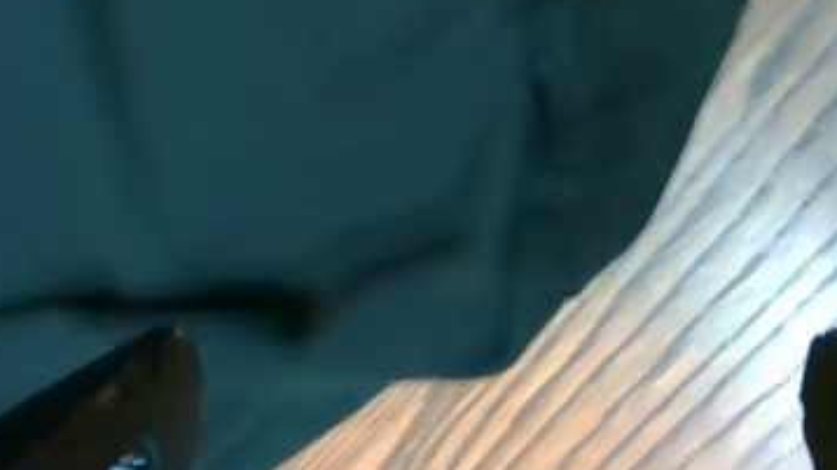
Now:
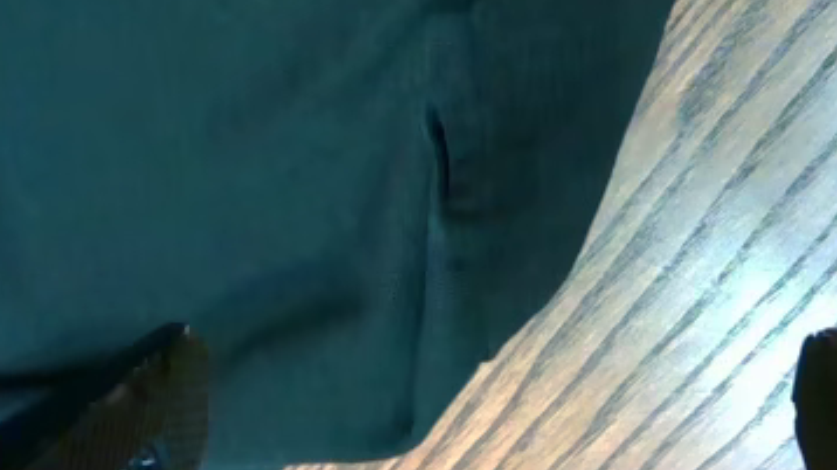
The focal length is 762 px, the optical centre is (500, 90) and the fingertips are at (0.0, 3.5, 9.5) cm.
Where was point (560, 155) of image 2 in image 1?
[644, 121]
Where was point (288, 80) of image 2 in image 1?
[412, 49]
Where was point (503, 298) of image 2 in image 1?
[588, 243]
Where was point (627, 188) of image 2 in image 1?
[700, 152]
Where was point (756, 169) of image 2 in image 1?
[815, 139]
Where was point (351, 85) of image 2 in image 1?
[466, 55]
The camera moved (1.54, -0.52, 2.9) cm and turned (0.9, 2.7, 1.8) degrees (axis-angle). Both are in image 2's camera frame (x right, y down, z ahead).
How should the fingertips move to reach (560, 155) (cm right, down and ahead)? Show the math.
Match in image 1: (644, 121)
Lens distortion: small
Without the rotation = (644, 121) rotated by (-0.9, -2.7, -1.8) degrees = (608, 129)
Shift in x = 608 - 560 = 48 px
Pixels from centre = 608 - 500 = 108 px
Depth = (focal length * move right - pixels from centre * move ahead) / shift = (762 * 1.54 - 108 * 2.9) / 48 = (1173.48 - 313.2) / 48 = 860.28 / 48 = 17.9 cm
Right of the camera = (x - centre x) * depth / focal length = (560 - 500) * 17.9 / 762 = 1.4 cm
Down from the camera = (y - centre y) * depth / focal length = (155 - 90) * 17.9 / 762 = 1.5 cm
Offset = (right, down, depth) - fingertips = (1.4, 1.5, 17.9) - (0.0, 3.5, 9.5) = (1.4, -2.0, 8.4) cm
Between the fingers? no
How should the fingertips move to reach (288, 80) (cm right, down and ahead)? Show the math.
Match in image 1: (412, 49)
Lens distortion: small
Without the rotation = (412, 49) rotated by (-0.9, -2.7, -1.8) degrees = (374, 64)
Shift in x = 374 - 288 = 86 px
Pixels from centre = 374 - 500 = -126 px
Depth = (focal length * move right - pixels from centre * move ahead) / shift = (762 * 1.54 - (-126) * 2.9) / 86 = (1173.48 - (-365.4)) / 86 = 1538.88 / 86 = 17.9 cm
Right of the camera = (x - centre x) * depth / focal length = (288 - 500) * 17.9 / 762 = -5.0 cm
Down from the camera = (y - centre y) * depth / focal length = (80 - 90) * 17.9 / 762 = -0.2 cm
Offset = (right, down, depth) - fingertips = (-5.0, -0.2, 17.9) - (0.0, 3.5, 9.5) = (-5.0, -3.7, 8.4) cm
Between the fingers? no
